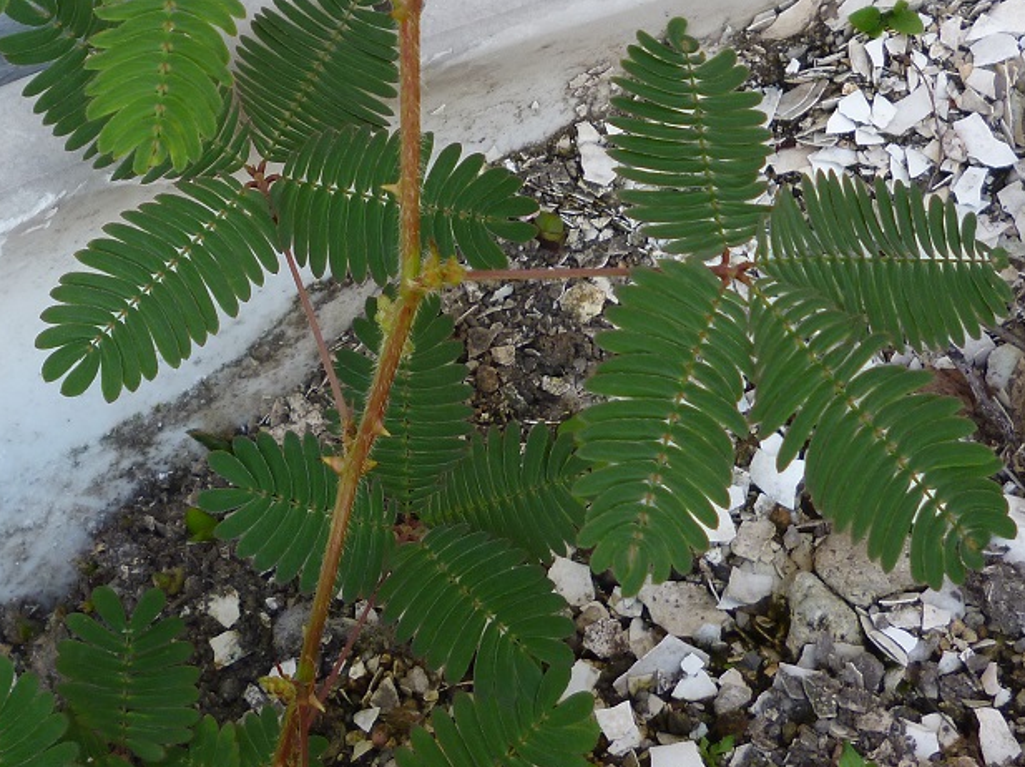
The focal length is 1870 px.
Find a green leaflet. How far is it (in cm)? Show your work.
Pixel: (663, 420)
Edges: (633, 585), (693, 263)
Apparent size = √((693 − 633)² + (585 − 263)²) = 328 px
Real size ≈ 4.1 cm
Depth = focal length × real size ÷ apparent size = 1870 × 4.1 ÷ 328 = 23.4 cm
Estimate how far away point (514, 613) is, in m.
0.266
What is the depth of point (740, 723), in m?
0.293
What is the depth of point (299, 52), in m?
0.280
